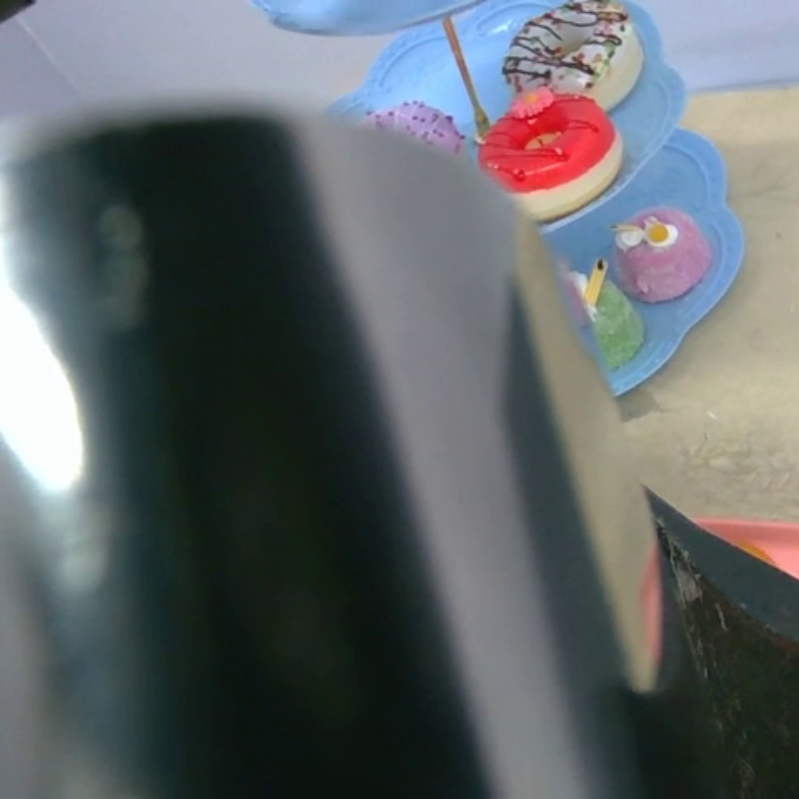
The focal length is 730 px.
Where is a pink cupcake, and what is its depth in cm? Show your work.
Location: (661, 245)
Edges: (614, 279), (699, 233)
Size in pixels = √((699 - 614)² + (279 - 233)²) = 97 px
True size ≈ 5.3 cm
Depth = focal length · true size / size in pixels = 730 · 5.3 / 97 = 39.9 cm
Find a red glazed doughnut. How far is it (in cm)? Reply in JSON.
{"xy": [553, 150], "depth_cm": 32.3}
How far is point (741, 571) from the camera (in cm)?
9.1
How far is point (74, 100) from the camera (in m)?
0.774
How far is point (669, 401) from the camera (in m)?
0.386
